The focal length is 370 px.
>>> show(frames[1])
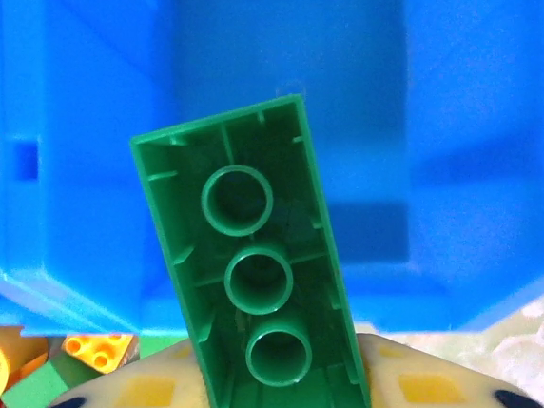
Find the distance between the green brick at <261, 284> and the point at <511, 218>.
78mm
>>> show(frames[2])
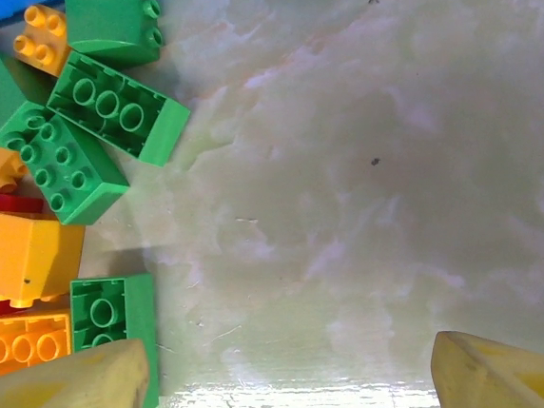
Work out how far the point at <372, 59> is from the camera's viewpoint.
161mm
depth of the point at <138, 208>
192mm
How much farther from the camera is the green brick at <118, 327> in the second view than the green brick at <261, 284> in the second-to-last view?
86mm
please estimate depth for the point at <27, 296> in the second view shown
174mm
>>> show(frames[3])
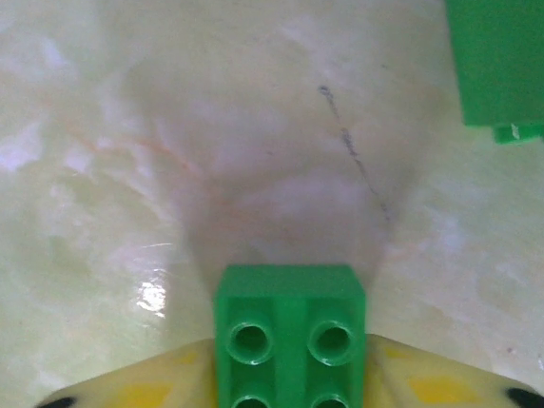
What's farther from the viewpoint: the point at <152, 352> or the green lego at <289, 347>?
the point at <152, 352>
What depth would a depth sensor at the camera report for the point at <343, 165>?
89mm
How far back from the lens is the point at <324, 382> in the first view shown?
82mm
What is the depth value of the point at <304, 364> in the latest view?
78mm
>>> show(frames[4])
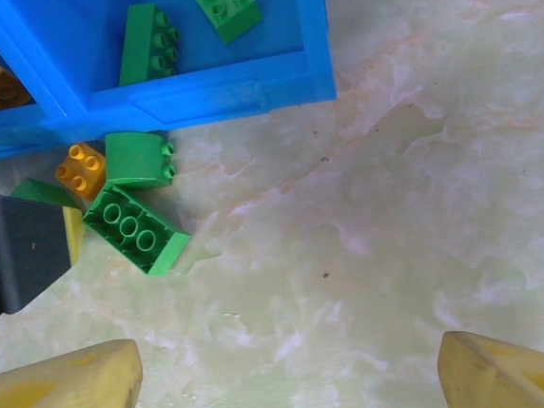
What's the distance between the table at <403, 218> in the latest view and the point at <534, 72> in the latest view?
116mm
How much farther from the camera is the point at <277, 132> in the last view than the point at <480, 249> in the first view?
121mm
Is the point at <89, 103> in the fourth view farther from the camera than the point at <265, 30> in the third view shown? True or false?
true
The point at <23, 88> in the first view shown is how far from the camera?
101mm
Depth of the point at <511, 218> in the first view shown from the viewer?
107mm
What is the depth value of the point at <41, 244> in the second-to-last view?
95mm
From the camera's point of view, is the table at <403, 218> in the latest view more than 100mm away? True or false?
true
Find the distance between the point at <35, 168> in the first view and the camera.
101mm
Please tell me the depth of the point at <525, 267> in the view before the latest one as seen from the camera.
92mm
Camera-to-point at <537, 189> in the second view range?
138mm
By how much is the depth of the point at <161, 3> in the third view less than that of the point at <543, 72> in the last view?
128mm
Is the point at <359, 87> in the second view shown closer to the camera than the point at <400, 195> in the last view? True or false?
true
